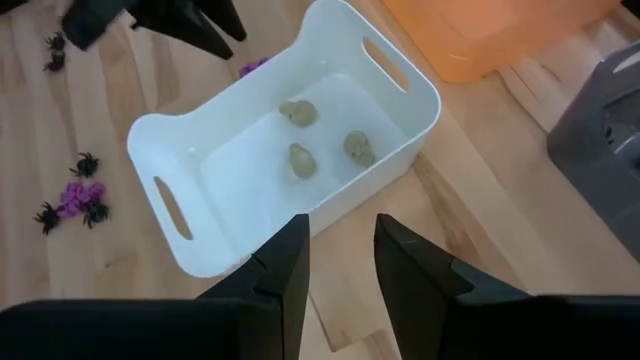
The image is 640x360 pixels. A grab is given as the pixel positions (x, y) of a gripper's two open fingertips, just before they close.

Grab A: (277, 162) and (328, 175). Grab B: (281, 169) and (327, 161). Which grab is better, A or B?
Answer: B

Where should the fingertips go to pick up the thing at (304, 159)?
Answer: [[271, 174], [332, 148]]

